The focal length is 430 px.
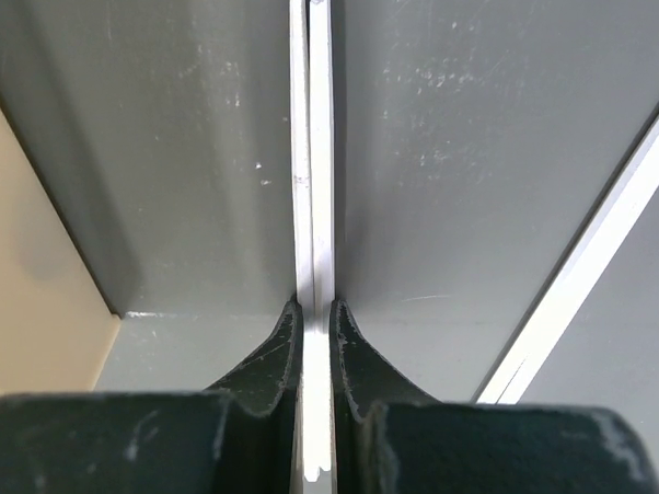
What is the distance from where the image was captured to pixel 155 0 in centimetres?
9.0

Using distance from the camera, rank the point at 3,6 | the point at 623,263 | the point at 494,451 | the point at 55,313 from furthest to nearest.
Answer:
the point at 623,263, the point at 55,313, the point at 3,6, the point at 494,451

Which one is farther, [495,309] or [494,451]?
[495,309]

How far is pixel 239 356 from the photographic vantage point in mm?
168

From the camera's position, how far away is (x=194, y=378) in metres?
0.177

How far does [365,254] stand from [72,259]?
89mm

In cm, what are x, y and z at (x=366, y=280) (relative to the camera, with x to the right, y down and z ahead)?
(1.2, 1.1, 14.3)

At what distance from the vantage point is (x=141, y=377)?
17.7cm

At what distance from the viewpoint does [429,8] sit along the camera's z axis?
0.302ft

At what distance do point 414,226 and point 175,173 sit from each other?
70mm

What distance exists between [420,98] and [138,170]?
76 millimetres

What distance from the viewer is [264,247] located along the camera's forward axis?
133 mm

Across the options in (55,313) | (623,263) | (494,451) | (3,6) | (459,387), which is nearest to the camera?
(494,451)

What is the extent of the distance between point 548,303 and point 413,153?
80mm

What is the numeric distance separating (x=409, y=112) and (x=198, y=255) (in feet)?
0.251

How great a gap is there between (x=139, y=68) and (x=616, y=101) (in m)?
0.116

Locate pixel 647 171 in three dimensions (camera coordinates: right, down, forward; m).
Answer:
(0.088, -0.021, 0.117)

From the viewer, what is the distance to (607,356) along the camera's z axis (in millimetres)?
172

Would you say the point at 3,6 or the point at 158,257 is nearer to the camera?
the point at 3,6

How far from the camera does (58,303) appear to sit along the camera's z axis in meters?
0.120

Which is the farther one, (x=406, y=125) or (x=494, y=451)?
(x=406, y=125)

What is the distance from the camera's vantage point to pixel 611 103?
10.5 centimetres

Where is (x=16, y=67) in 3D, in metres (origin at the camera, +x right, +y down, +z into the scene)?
(-0.072, -0.042, 0.099)
